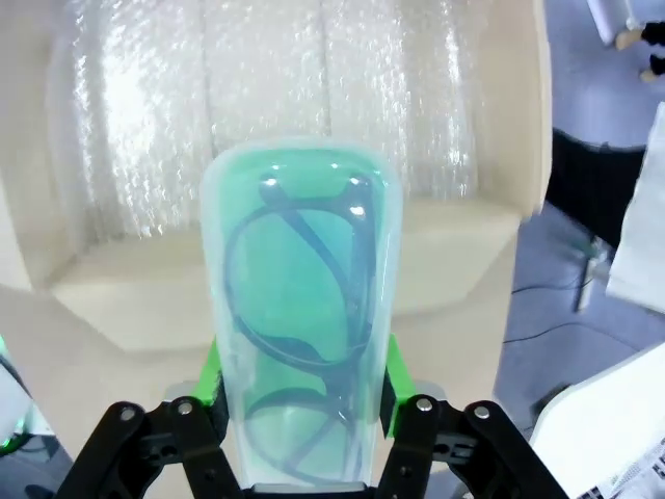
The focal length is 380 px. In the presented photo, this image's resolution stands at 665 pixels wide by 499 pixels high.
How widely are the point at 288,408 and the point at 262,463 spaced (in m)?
0.03

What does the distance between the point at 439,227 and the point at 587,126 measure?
1481mm

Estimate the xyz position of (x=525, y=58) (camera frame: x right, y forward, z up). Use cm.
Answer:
(13.9, 22.1, 14.3)

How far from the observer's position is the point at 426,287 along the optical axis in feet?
1.04

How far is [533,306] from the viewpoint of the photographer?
4.984 ft

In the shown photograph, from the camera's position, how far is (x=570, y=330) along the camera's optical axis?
1.63 metres

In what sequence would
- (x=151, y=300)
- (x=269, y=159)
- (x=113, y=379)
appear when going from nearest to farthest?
(x=269, y=159), (x=151, y=300), (x=113, y=379)

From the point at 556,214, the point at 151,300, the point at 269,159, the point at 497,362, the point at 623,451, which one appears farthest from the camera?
the point at 556,214

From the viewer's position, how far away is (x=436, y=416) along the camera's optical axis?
0.10 m

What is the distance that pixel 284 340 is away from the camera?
11.4 cm

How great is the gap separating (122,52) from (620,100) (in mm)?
1853

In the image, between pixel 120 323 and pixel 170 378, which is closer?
pixel 120 323

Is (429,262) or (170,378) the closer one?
(429,262)

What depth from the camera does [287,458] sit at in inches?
4.93

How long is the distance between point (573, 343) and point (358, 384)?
6.715ft

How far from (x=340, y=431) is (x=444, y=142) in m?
0.26

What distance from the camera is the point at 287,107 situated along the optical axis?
11.25 inches

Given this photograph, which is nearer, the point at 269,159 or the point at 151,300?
the point at 269,159

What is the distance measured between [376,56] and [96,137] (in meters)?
0.24

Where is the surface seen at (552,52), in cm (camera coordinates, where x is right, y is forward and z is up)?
(82.8, 110.8, 77.0)

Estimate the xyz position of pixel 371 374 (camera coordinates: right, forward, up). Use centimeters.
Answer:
(1.3, 11.9, -3.9)

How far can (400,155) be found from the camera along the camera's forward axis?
0.31 meters

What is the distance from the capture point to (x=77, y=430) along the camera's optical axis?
365 millimetres
